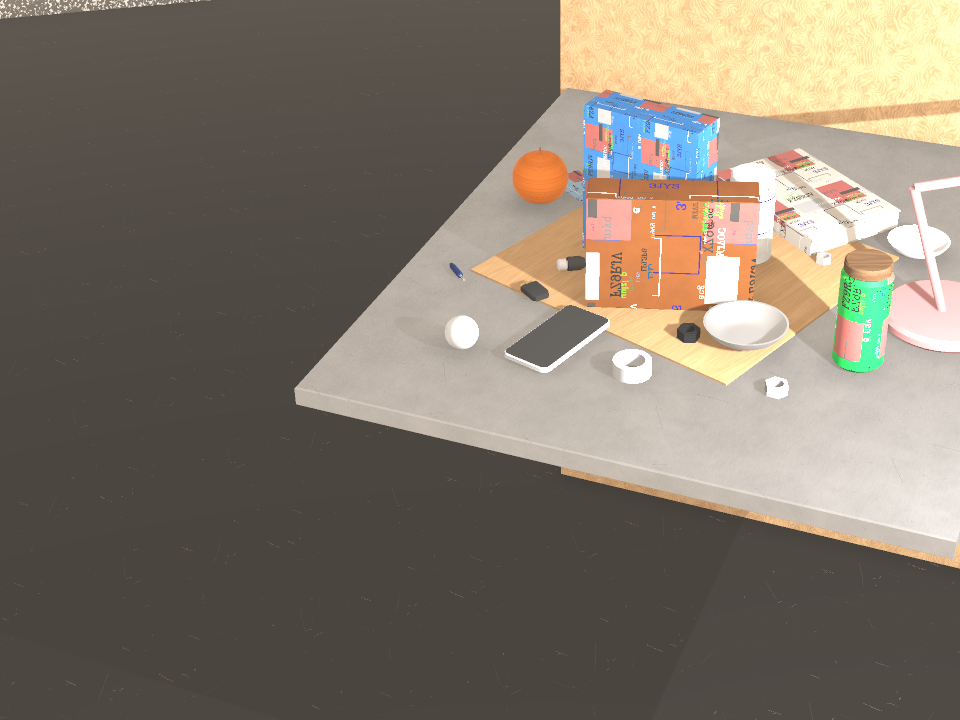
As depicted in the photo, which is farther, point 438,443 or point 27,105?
point 27,105

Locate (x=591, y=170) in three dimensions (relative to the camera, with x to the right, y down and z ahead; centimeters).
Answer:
(15.0, -25.4, 218.7)

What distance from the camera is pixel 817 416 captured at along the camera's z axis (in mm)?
1920

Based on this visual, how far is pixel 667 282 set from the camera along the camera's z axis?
209.8cm

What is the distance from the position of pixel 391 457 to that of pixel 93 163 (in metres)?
1.581

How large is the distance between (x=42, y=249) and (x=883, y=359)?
8.281 ft

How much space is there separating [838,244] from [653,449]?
0.540m

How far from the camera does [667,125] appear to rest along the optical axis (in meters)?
2.082

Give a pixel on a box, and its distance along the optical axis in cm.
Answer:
(670, 243), 206.6 cm

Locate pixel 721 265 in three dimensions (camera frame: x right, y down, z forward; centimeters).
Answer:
(30.8, -12.0, 207.5)

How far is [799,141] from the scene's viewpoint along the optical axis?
2.523 meters

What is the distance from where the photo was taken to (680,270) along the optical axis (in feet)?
6.844

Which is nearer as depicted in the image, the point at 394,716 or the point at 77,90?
the point at 394,716

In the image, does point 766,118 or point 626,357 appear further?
point 766,118

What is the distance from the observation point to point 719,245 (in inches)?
81.09

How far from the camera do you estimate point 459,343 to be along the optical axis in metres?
2.039

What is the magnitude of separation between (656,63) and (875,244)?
0.555 m

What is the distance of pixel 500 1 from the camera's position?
5.232 m
